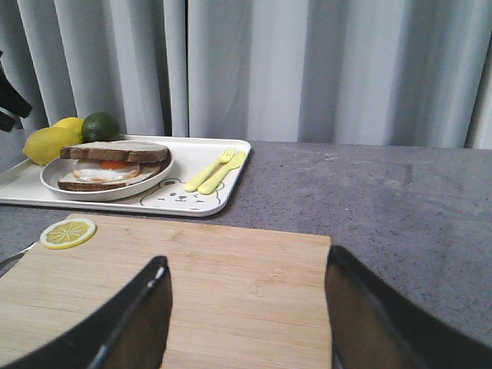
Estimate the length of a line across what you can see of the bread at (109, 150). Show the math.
Real size ≈ 15.7 cm
Endpoints: (62, 148), (168, 153)
Size in the image = √((168 − 62)² + (153 − 148)²) = 106 px
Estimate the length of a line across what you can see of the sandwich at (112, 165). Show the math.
Real size ≈ 14.4 cm
Endpoints: (73, 166), (169, 164)
Size in the image = √((169 − 73)² + (166 − 164)²) = 96 px
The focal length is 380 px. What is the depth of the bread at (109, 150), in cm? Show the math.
Distance = focal length × real size / size in the image = 380 × 15.7 / 106 = 56.3 cm
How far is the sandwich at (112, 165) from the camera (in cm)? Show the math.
Distance = focal length × real size / size in the image = 380 × 14.4 / 96 = 57.0 cm
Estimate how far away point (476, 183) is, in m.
0.569
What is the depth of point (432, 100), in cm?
69.0
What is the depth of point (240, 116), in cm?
79.5
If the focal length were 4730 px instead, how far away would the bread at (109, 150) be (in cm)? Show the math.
Distance = focal length × real size / size in the image = 4730 × 15.7 / 106 = 700.6 cm
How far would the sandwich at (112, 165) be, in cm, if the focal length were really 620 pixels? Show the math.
Distance = focal length × real size / size in the image = 620 × 14.4 / 96 = 93.0 cm
